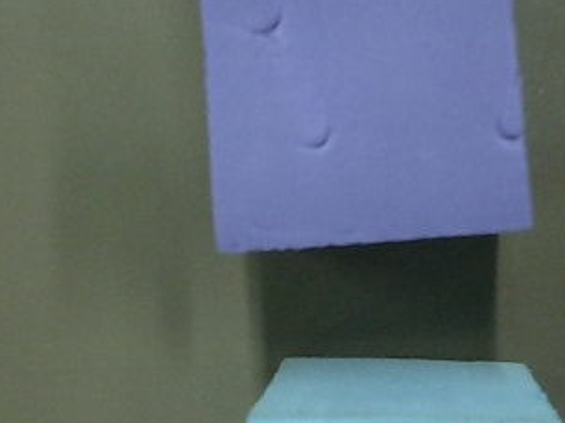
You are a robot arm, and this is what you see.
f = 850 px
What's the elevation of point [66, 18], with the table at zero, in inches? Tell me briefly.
It's 0.0 inches up.

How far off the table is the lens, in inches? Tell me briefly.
It's 8.3 inches up.

